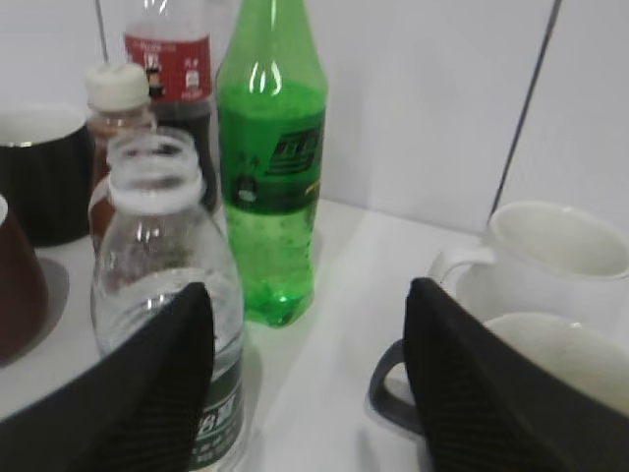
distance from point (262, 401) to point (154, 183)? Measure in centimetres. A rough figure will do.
16 cm or so.

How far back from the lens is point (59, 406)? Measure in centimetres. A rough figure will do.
About 7 cm from the camera.

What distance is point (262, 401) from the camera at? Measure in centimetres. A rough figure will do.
I'd estimate 27 cm.

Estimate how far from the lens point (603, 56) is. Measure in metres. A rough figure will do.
Roughly 0.34 m.

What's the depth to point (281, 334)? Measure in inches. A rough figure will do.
Point (281, 334) sits about 12 in away.

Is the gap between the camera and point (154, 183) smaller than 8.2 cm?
no

